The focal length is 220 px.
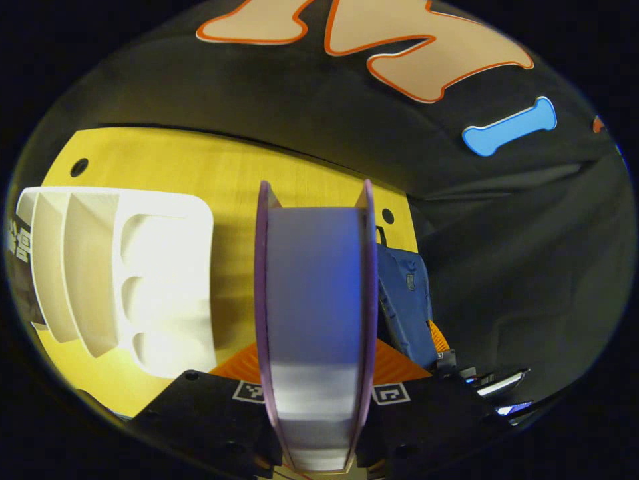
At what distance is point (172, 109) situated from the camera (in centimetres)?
24.4

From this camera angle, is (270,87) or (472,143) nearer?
(270,87)

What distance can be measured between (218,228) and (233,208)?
0.054m

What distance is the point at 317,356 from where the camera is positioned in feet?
0.245

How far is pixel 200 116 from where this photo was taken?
0.292 meters

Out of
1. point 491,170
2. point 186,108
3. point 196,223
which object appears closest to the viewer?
point 196,223

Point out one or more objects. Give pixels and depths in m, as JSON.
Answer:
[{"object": "book", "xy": [315, 320], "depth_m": 0.077}, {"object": "yellow table", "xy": [228, 173], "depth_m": 0.399}]

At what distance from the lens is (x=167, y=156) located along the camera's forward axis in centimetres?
32.9

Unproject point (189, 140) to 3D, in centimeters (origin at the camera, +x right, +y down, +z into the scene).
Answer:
(-28.8, -25.1, 35.9)

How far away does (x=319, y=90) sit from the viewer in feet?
0.786

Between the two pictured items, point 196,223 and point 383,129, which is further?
point 383,129

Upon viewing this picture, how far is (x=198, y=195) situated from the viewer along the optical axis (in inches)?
13.97

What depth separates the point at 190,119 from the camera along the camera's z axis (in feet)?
0.968

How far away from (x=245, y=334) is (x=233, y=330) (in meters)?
0.025

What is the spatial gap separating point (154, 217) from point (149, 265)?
56mm

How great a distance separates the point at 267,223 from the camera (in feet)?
0.283

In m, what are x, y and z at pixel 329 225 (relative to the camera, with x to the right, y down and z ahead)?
(0.004, -0.007, 0.085)

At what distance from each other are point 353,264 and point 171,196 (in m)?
0.200
